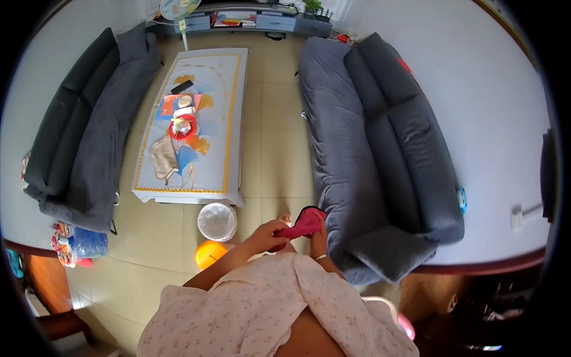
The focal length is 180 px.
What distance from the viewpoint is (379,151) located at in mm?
1103

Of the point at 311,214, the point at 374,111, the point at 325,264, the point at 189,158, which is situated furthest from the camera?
the point at 374,111

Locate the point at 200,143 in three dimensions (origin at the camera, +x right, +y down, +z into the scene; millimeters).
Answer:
(-441, -181, 976)

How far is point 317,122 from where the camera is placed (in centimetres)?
131.6

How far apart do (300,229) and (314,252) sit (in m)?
0.08

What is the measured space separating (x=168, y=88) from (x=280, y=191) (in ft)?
3.93

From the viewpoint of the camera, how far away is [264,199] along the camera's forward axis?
4.535 ft

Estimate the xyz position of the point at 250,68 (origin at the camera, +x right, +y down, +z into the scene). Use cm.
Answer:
(-30.2, -121.5, 181.4)

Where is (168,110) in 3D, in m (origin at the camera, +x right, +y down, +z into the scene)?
(-0.732, -0.437, 1.018)

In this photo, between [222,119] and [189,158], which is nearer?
[189,158]

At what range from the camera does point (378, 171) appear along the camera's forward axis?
42.80 inches

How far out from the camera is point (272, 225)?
0.47 metres

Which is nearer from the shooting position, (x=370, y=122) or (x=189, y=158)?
(x=189, y=158)

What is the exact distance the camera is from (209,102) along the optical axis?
108.6 cm

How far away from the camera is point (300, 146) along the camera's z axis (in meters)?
1.60

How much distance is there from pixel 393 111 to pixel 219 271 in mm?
1353

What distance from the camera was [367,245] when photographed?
85.9cm

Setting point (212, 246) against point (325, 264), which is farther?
point (212, 246)

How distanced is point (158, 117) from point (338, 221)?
4.355ft

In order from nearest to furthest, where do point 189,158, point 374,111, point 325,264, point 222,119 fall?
point 325,264, point 189,158, point 222,119, point 374,111

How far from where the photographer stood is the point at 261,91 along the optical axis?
1707mm

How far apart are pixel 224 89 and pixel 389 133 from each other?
117.0 cm

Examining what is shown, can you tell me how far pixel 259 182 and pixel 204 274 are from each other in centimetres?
110.6
